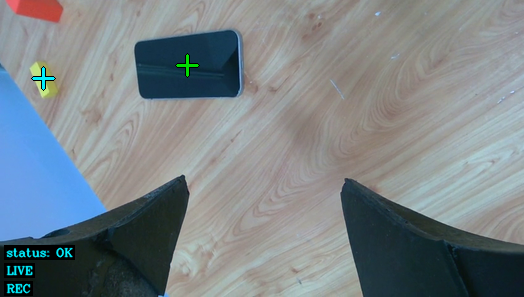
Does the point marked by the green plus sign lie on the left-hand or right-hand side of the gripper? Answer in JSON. {"value": "left"}
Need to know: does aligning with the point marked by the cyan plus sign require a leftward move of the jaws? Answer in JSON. {"value": true}
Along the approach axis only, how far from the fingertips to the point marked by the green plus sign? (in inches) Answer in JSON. {"value_in": 7.3}
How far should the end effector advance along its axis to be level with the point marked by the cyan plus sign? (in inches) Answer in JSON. {"value_in": 10.3}
